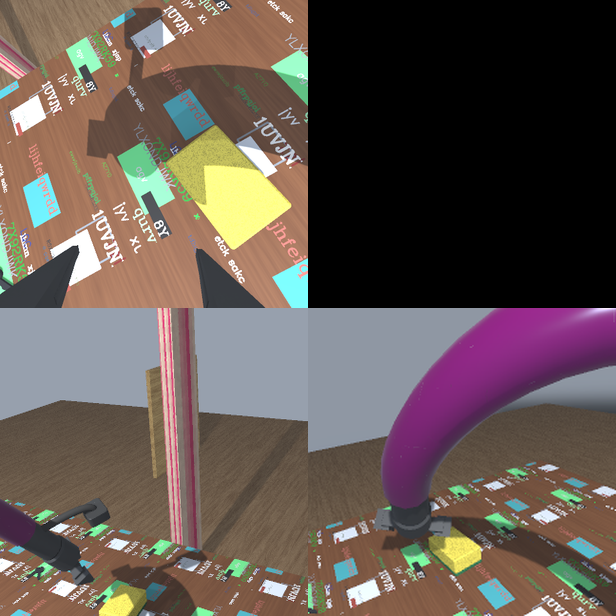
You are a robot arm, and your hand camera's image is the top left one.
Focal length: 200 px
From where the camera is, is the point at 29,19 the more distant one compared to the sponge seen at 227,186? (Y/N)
Y
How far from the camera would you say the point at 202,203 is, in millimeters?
Depth: 172 millimeters.
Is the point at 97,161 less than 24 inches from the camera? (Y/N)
Y
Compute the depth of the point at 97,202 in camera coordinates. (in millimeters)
It's about 229 millimeters away.
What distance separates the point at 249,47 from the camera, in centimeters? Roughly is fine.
I'd estimate 24 centimeters.
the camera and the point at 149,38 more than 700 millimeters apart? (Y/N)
N
